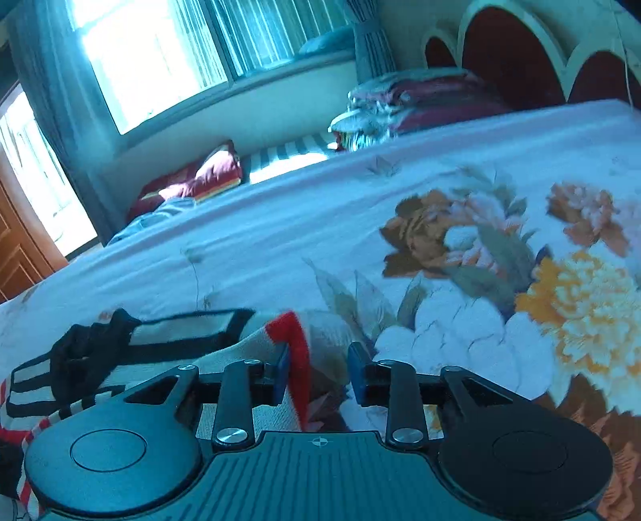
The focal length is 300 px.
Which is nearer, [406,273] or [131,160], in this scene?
[406,273]

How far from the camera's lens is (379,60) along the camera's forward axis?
134.2 cm

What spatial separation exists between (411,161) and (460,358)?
0.262m

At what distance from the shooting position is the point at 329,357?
0.180 metres

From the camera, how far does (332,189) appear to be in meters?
0.331

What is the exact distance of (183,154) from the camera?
1.570m

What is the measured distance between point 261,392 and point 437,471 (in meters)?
0.060

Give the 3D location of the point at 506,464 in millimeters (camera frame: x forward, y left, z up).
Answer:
(41, -37, -37)

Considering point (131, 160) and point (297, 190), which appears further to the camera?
point (131, 160)

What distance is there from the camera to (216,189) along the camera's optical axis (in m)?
1.222

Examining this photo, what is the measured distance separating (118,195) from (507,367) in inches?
83.93

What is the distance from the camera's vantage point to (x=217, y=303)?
0.246 meters

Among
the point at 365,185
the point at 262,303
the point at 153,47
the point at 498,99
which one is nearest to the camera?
the point at 262,303

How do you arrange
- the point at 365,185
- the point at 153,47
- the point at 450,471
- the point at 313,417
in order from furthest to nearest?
the point at 153,47 → the point at 365,185 → the point at 313,417 → the point at 450,471

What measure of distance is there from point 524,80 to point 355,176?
3.468 feet

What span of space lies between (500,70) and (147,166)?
1.964 metres

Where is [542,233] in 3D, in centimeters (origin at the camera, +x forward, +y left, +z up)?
(19.4, -18.1, 3.6)

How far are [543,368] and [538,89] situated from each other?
1164mm

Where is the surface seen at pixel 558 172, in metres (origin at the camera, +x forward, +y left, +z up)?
(0.241, -0.266, 0.117)

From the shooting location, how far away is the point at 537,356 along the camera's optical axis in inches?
5.23

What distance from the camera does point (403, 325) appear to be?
0.593 ft

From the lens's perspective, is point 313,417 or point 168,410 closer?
point 168,410

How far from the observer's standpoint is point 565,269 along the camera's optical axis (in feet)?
0.533
